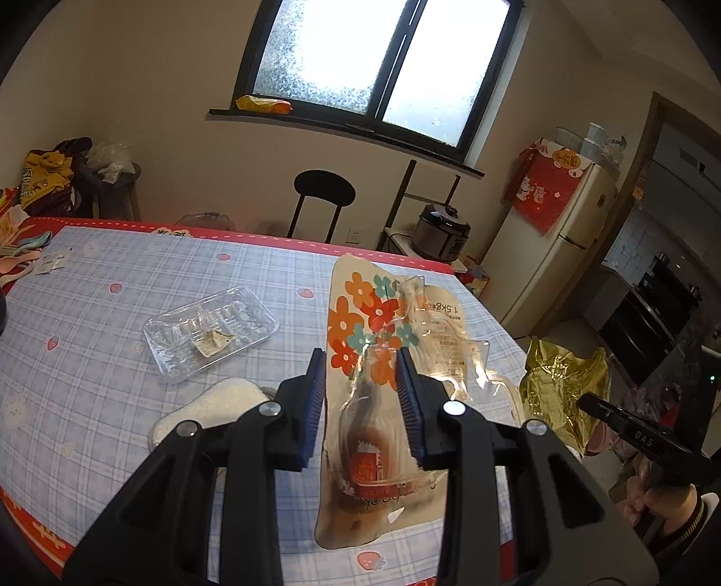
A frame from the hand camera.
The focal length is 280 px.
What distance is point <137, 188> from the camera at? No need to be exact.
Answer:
0.94 metres
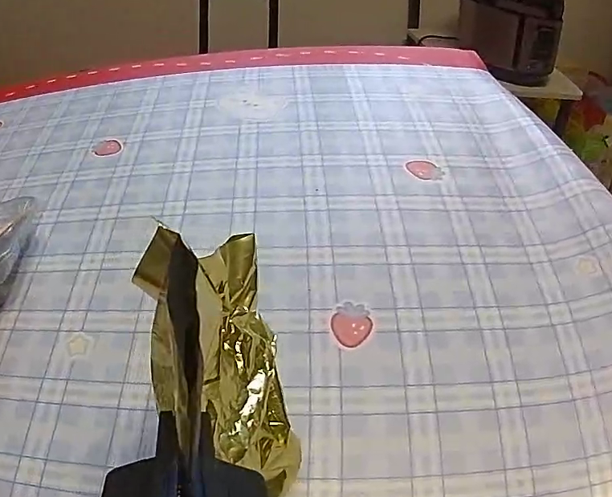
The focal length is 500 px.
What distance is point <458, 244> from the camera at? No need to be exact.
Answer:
0.33 metres
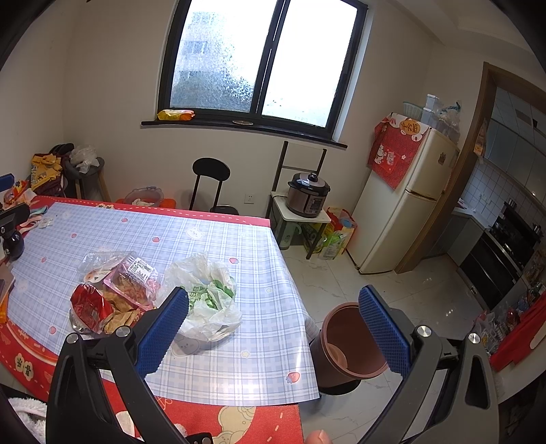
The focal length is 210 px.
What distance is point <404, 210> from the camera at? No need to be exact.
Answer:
1.33 metres
